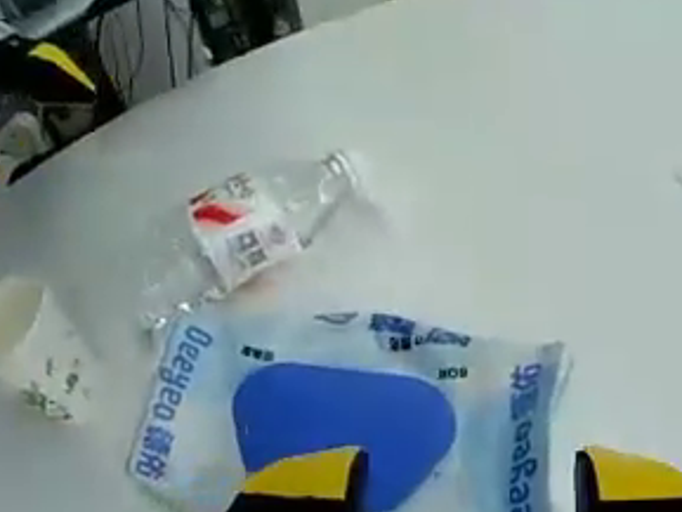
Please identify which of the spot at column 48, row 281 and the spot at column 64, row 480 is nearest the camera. Between the spot at column 64, row 480 and the spot at column 48, row 281, the nearer to the camera turns out to be the spot at column 64, row 480.
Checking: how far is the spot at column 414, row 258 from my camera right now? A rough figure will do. The spot at column 414, row 258 is at a depth of 289mm.
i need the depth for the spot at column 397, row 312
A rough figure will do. The distance between the camera and the spot at column 397, row 312 comes out to 267mm.
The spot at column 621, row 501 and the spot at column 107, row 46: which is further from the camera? Comparing how far the spot at column 621, row 501 and the spot at column 107, row 46 are from the camera, the farther is the spot at column 107, row 46.
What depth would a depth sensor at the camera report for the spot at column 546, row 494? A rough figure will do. In this image, the depth of the spot at column 546, row 494 is roughly 156mm.
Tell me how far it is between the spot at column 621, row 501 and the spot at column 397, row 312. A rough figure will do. The direct distance between the spot at column 621, row 501 and the spot at column 397, row 312 works out to 196mm.
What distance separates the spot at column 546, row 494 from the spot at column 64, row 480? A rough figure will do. The spot at column 546, row 494 and the spot at column 64, row 480 sit about 265mm from each other.
